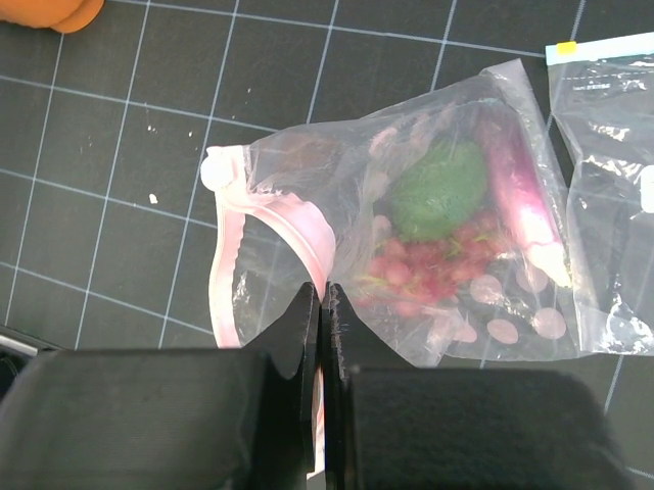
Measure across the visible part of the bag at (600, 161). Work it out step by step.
True span ≈ 25.9 cm
Opposite edges: (600, 41), (600, 351)
Span in the image = 351 - 41 = 310 px
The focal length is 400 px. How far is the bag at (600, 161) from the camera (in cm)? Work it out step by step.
Distance = focal length × true span / span in the image = 400 × 25.9 / 310 = 33.4 cm
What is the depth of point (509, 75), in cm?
34.6
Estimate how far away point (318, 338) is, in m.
0.099
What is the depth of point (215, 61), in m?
0.411
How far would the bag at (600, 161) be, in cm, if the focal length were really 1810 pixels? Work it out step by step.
Distance = focal length × true span / span in the image = 1810 × 25.9 / 310 = 151.2 cm
